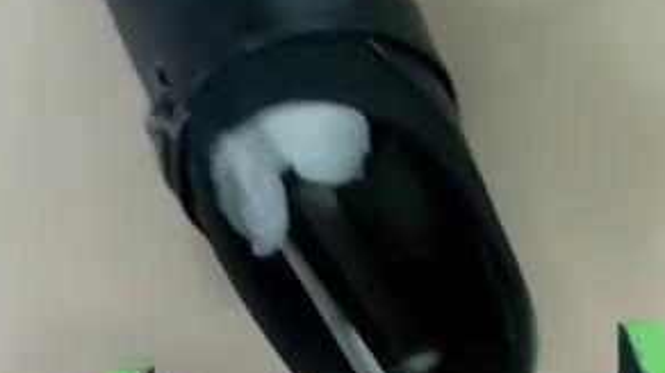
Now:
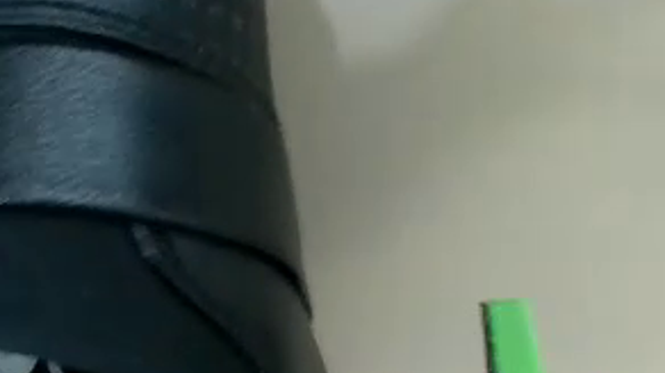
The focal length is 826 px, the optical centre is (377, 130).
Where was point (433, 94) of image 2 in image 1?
[494, 8]
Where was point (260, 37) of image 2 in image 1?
out of view
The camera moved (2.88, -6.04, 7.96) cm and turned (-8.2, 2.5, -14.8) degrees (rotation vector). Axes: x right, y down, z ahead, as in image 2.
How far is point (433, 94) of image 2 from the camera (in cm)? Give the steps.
In image 1: (494, 8)
Lens distortion: small
Without the rotation = (494, 8) rotated by (8.2, -2.5, 14.8) degrees = (504, -83)
Parallax in y = -83 - 94 = -177 px
Pixels from centre = -83 - 130 = -213 px
Depth = (focal length × move down - pixels from centre × move ahead) / parallax = (826 × (-6.04) - (-213) × 7.96) / (-177) = (-4989.04 - (-1695.48)) / (-177) = -3293.56 / (-177) = 18.6 cm
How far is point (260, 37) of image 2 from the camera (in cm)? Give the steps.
In image 1: out of view, so can't triangulate
Estimated depth ≈ 13.2 cm
